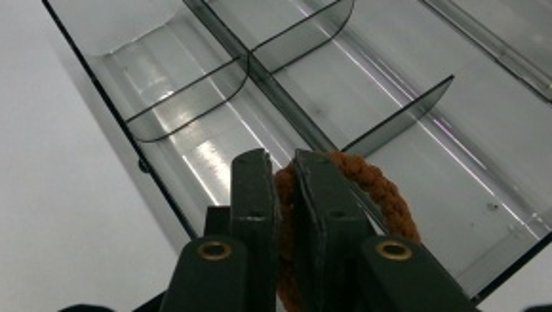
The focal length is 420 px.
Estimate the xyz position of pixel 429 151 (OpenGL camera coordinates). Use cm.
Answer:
(6.4, 0.2, -18.0)

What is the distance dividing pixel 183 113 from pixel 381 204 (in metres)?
0.105

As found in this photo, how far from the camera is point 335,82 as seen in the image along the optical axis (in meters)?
0.195

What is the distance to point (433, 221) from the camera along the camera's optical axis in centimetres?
16.6

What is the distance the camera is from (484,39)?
155mm

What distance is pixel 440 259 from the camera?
16.0 centimetres

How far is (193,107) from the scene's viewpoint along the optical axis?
0.177 meters

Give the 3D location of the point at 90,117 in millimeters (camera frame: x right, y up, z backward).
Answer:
(-87, 18, -188)

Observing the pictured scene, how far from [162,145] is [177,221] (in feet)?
0.117

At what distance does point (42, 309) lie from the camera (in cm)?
14.9

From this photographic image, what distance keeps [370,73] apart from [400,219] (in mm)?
116

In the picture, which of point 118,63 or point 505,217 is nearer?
point 505,217

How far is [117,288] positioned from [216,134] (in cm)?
7.5

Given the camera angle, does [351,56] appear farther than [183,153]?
Yes

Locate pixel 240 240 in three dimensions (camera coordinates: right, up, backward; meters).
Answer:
(-0.006, -0.015, -0.075)

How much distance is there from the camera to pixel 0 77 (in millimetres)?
198

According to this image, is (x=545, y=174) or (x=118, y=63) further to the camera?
(x=118, y=63)

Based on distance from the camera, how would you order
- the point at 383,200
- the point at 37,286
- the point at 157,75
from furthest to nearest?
1. the point at 157,75
2. the point at 37,286
3. the point at 383,200

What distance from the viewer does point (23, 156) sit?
7.01 inches

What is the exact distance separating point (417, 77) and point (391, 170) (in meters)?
0.043

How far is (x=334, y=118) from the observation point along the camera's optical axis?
0.610 ft

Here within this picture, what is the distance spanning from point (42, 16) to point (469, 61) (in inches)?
8.32

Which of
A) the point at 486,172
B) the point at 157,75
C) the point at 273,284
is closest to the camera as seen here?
the point at 273,284
